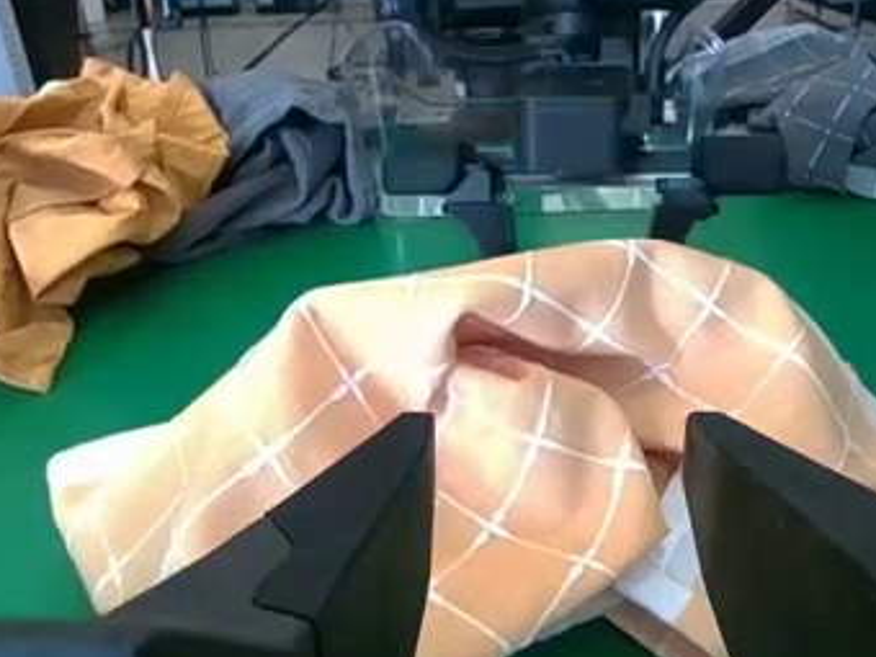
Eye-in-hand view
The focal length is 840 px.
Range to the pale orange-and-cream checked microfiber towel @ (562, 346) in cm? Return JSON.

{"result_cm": 21.7}

